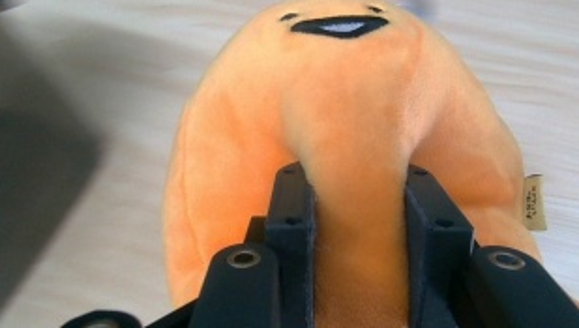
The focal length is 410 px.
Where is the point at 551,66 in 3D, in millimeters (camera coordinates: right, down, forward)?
(171, -63, 257)

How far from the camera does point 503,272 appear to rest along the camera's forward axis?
6.6 centimetres

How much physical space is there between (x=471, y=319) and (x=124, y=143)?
260 mm

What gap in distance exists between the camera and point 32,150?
29.1 cm

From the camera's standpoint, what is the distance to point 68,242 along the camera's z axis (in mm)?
250

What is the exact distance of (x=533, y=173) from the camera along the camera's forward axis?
0.732 feet

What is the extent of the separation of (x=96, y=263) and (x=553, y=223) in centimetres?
25.6

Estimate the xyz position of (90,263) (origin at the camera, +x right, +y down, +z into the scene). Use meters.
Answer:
(-0.115, 0.058, 0.241)

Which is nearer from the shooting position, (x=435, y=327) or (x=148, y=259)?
(x=435, y=327)

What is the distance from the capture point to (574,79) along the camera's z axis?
250 mm

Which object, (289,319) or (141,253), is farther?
(141,253)

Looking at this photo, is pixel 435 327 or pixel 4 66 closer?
pixel 435 327

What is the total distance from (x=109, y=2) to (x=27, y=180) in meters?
0.173

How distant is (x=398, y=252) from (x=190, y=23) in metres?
0.295

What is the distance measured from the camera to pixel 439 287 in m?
0.076

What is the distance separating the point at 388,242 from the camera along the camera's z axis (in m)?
0.089

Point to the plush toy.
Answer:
[336,122]

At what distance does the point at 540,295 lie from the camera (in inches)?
2.35
